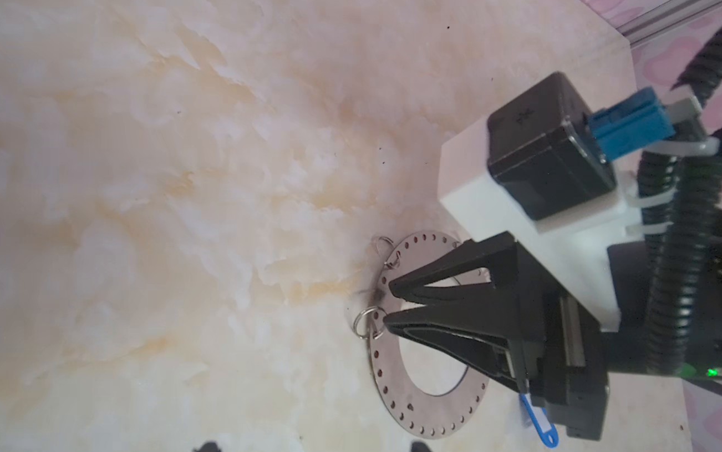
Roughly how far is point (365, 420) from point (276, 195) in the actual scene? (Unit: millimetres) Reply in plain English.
Approximately 140mm.
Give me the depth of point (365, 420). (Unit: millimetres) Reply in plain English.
Around 227mm.
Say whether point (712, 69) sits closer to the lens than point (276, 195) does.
Yes.
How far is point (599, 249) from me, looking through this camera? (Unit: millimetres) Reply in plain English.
144mm.
